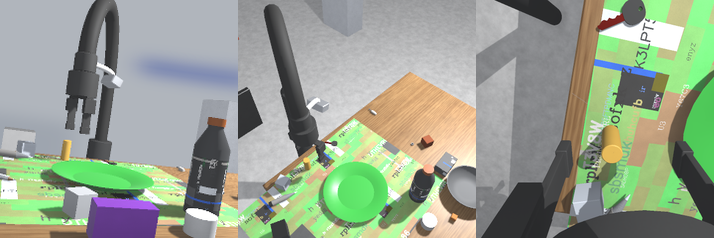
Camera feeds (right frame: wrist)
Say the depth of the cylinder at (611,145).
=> 17.9 centimeters
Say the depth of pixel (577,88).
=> 21.2 centimeters
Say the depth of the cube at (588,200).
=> 22.7 centimeters
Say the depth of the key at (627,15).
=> 17.9 centimeters
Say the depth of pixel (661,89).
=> 20.6 centimeters
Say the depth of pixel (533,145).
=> 133.1 centimeters
